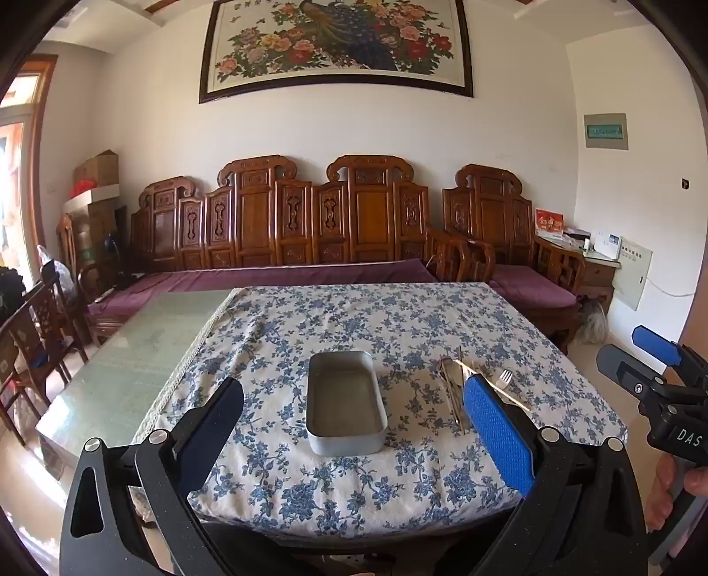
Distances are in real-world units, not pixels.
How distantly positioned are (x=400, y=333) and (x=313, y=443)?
0.400 metres

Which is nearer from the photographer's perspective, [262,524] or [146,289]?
[262,524]

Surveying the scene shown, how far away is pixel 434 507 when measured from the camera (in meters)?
0.281

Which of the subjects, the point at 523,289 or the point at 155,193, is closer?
the point at 523,289

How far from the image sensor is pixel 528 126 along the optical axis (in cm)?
135.0

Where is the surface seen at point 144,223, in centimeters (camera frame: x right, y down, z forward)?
(-151.0, -56.3, 147.5)

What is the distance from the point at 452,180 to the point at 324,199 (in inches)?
32.51

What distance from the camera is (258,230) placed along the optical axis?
153.8 centimetres

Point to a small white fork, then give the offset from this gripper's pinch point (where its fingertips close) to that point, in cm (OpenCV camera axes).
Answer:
[505,378], offset (32.3, 12.8, 36.6)

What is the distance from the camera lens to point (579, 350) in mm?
1322

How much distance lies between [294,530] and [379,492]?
13.2 centimetres

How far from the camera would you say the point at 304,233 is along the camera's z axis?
5.091 ft

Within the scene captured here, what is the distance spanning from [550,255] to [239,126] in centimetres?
213.5

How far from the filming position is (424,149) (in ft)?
4.815

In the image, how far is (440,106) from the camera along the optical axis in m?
1.338

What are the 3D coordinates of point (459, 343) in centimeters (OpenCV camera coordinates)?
(26.7, 10.5, 64.4)

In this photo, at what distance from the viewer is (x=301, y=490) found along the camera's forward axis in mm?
311

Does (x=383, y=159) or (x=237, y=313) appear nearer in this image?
(x=237, y=313)
